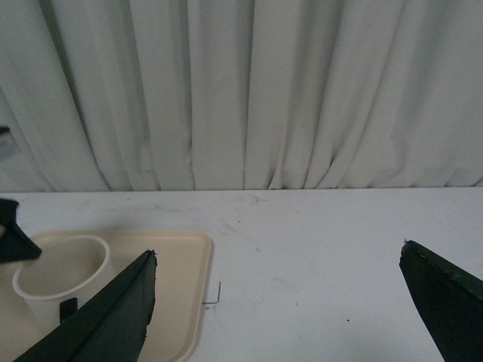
what in-plane offset gets the end effector aligned with the mug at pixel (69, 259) in the wrist cam view
Answer: Left 22.8cm and down 20.4cm
How much approach distance remains between the fingertips and the mug?
Answer: 20.5cm
